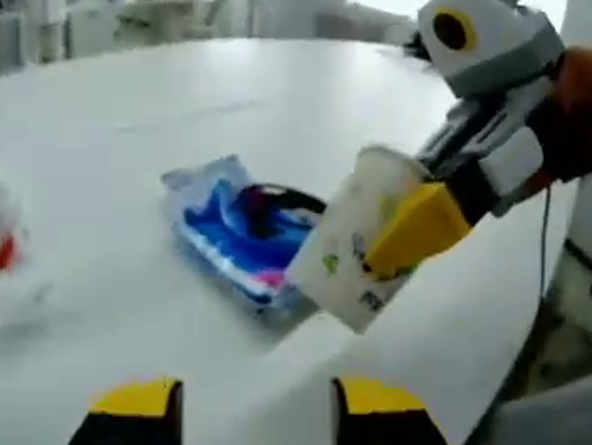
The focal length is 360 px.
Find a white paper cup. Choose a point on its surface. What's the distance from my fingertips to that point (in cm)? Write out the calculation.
Where the fingertips would meet: at (250, 362), depth ≈ 12.4 cm
White paper cup: at (326, 269), depth ≈ 16.5 cm
Ahead = object depth - fingertip depth = 16.5 - 12.4 = 4.1 cm
Right of the fingertips ≈ 3.5 cm
Down from the fingertips ≈ -3.0 cm
Total distance = sqrt(ahead^2 + right^2 + down^2) = sqrt(4.1^2 + 3.5^2 + (-3.0)^2) = 6.2 cm
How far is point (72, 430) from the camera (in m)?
0.185
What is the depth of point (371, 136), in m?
0.595
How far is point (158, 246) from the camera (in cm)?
33.1
